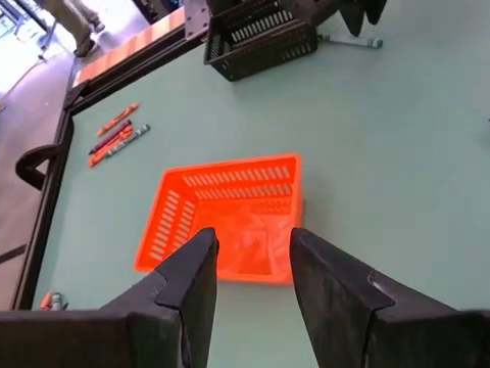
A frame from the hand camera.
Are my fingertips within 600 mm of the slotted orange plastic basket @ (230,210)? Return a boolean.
True
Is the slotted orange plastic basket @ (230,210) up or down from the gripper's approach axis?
Down
